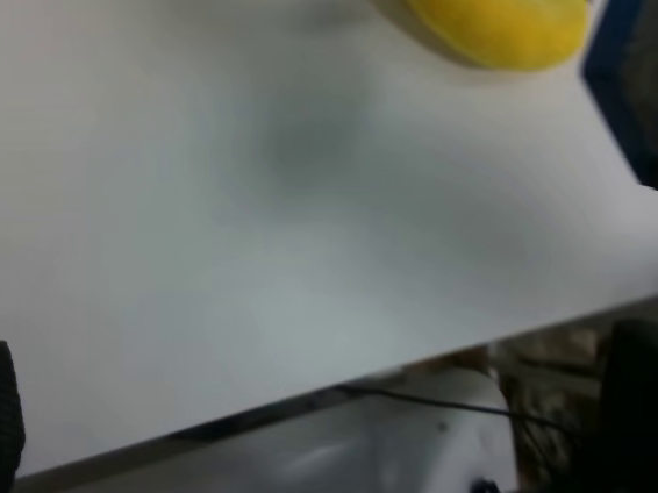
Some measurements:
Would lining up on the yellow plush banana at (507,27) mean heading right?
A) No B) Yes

B)

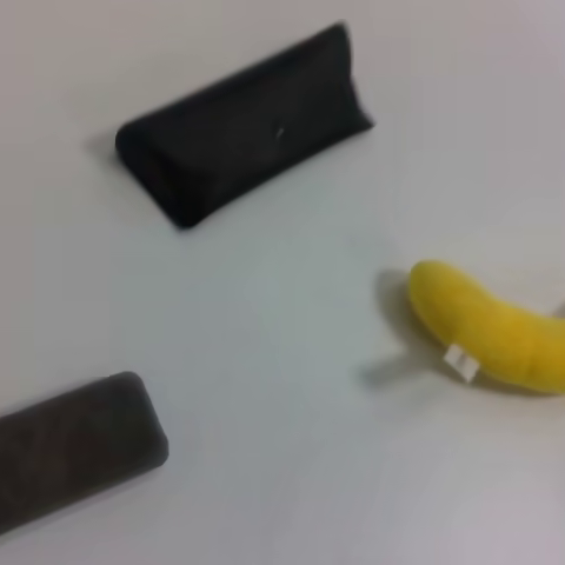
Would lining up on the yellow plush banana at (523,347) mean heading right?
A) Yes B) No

A)

